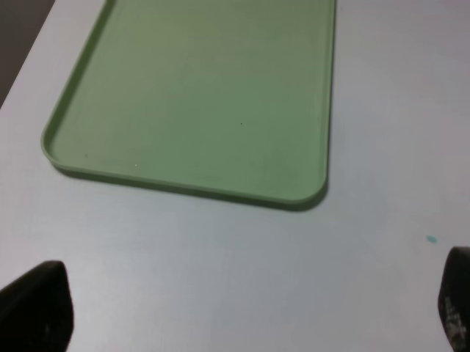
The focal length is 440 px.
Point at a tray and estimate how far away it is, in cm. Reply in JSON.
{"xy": [200, 97], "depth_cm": 44.5}
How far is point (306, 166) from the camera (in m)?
0.407
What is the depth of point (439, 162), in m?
0.422
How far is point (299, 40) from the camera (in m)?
0.498
